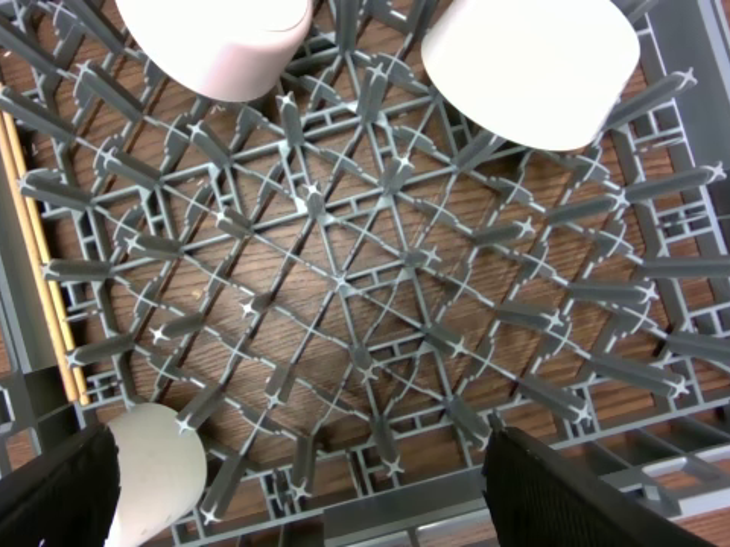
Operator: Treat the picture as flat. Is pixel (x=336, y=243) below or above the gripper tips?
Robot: above
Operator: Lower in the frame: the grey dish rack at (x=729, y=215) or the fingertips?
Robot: the fingertips
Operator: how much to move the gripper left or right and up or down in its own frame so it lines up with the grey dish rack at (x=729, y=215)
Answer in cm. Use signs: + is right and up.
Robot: 28.2, -2.9
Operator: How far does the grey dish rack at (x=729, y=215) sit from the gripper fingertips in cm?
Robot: 37.2
